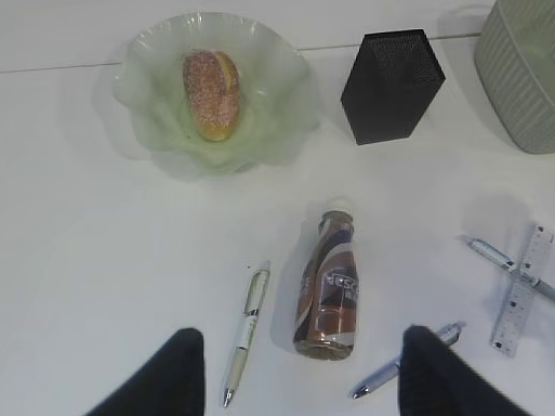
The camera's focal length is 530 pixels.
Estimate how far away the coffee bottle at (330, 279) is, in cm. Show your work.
Actual span: about 5.6 cm
Opposite edges: (302, 276), (359, 283)
Span in pixels = sqrt((359 - 302)^2 + (283 - 276)^2) = 57 px
Distance from the camera = focal length * actual span / span in pixels = 530 * 5.6 / 57 = 52.1 cm
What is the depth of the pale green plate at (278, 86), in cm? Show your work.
Actual span: about 21.9 cm
Opposite edges: (126, 59), (316, 124)
Span in pixels = sqrt((316 - 126)^2 + (124 - 59)^2) = 201 px
Distance from the camera = focal length * actual span / span in pixels = 530 * 21.9 / 201 = 57.7 cm
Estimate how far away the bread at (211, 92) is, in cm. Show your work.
Actual span: about 9.5 cm
Opposite edges: (211, 52), (211, 140)
Span in pixels = 140 - 52 = 88 px
Distance from the camera = focal length * actual span / span in pixels = 530 * 9.5 / 88 = 57.2 cm
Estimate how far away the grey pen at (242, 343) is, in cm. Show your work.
Actual span: about 14.3 cm
Opposite edges: (227, 406), (263, 264)
Span in pixels = sqrt((263 - 227)^2 + (406 - 264)^2) = 146 px
Distance from the camera = focal length * actual span / span in pixels = 530 * 14.3 / 146 = 51.9 cm
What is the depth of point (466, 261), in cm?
59.8
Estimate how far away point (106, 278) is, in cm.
52.3
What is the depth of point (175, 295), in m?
0.527
